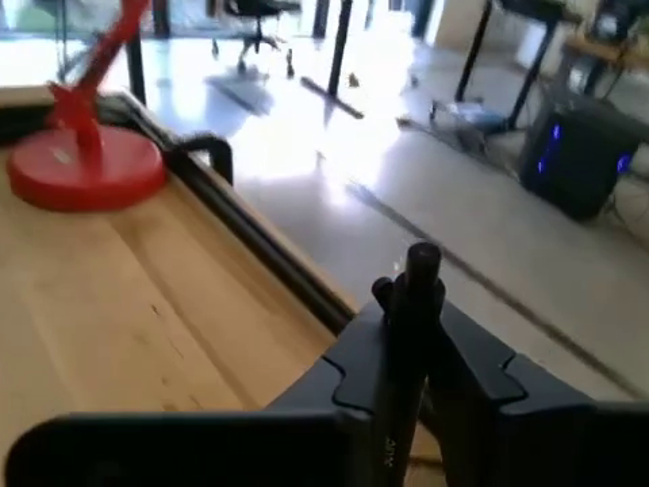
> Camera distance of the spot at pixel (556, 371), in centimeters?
147.0
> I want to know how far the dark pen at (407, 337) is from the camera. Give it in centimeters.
9.0
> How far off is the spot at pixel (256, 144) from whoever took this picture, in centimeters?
246.3
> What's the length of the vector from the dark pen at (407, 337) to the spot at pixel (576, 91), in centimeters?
302.8
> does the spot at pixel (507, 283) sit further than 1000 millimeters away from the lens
Yes
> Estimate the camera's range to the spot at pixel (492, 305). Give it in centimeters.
169.5
